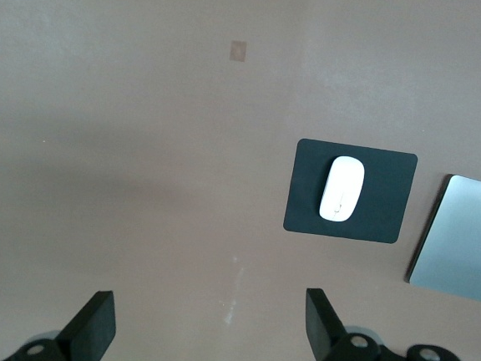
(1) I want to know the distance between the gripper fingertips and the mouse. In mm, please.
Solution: 414 mm.
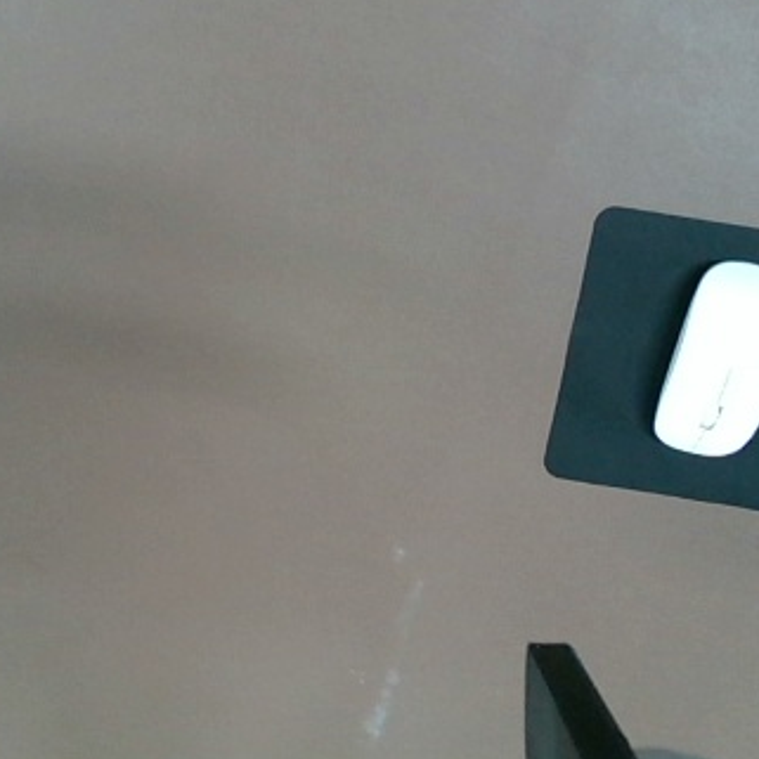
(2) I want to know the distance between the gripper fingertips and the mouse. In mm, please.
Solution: 411 mm.
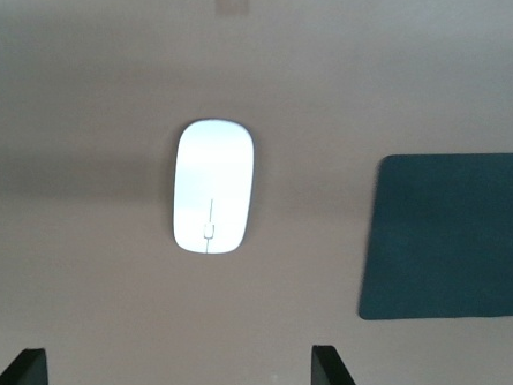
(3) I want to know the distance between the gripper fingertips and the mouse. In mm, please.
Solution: 193 mm.
